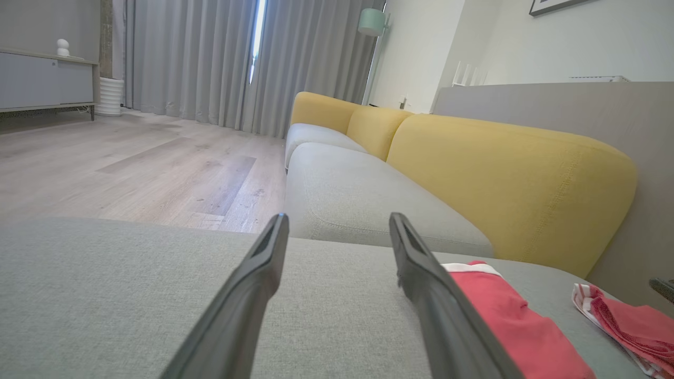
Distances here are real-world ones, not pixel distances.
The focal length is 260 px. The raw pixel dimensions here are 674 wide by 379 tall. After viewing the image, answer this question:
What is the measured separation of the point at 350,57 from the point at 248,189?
8.604 ft

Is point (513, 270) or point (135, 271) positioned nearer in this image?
point (135, 271)

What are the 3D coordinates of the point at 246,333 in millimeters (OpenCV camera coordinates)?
(-22, 32, 62)

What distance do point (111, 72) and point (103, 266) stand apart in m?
3.16

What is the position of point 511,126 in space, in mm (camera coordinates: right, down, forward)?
(605, -258, 878)

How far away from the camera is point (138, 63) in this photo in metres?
2.92

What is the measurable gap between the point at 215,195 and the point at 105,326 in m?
1.26

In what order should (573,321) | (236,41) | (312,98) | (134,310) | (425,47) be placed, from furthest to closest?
(236,41) → (312,98) → (425,47) → (573,321) → (134,310)

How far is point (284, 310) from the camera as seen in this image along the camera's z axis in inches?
10.05

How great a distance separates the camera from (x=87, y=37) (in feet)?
7.29

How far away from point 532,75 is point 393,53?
1.63 meters

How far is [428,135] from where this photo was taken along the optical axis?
1247 mm

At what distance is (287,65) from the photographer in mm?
3232

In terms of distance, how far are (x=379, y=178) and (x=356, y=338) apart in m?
0.78

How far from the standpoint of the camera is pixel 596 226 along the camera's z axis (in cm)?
67.2

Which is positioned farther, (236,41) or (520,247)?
(236,41)

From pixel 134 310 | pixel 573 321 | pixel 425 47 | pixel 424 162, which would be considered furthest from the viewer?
pixel 425 47

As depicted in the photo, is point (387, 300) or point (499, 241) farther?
point (499, 241)

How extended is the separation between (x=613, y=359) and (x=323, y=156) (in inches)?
40.80

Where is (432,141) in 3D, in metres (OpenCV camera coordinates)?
(0.450, -0.280, 1.217)

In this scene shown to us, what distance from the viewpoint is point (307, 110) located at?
2.69 metres

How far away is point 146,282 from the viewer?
0.828ft

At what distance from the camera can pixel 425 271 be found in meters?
0.08
